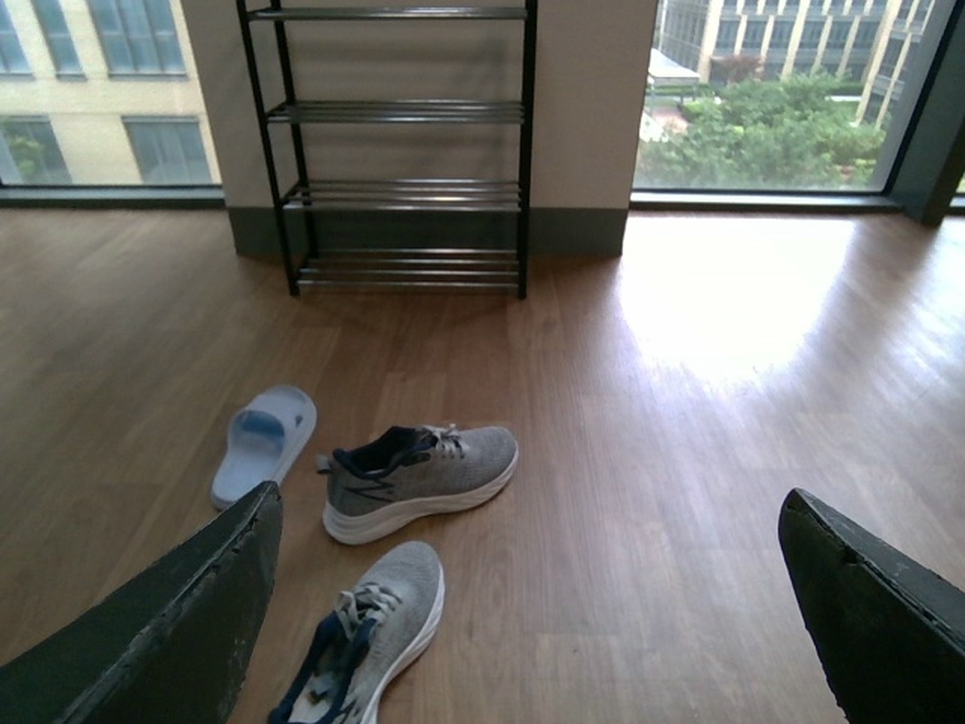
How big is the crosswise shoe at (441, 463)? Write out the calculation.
Physical span: about 24.6 cm
Edges: (328, 501), (515, 439)
Span in the image = sqrt((515 - 328)^2 + (501 - 439)^2) = 197 px
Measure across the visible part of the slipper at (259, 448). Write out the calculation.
Physical span: about 10.1 cm
Edges: (228, 428), (290, 468)
Span in the image = sqrt((290 - 228)^2 + (468 - 428)^2) = 74 px
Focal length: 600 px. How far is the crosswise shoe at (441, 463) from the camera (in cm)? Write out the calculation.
Depth = focal length * physical span / span in the image = 600 * 24.6 / 197 = 74.9 cm
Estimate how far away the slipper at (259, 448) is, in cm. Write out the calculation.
Depth = focal length * physical span / span in the image = 600 * 10.1 / 74 = 81.9 cm
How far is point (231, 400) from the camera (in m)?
0.934
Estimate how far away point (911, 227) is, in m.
1.547
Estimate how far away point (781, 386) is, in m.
0.956
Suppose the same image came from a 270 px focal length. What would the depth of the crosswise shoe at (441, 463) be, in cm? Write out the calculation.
Depth = focal length * physical span / span in the image = 270 * 24.6 / 197 = 33.7 cm
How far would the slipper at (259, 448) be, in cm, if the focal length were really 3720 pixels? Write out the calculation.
Depth = focal length * physical span / span in the image = 3720 * 10.1 / 74 = 507.7 cm
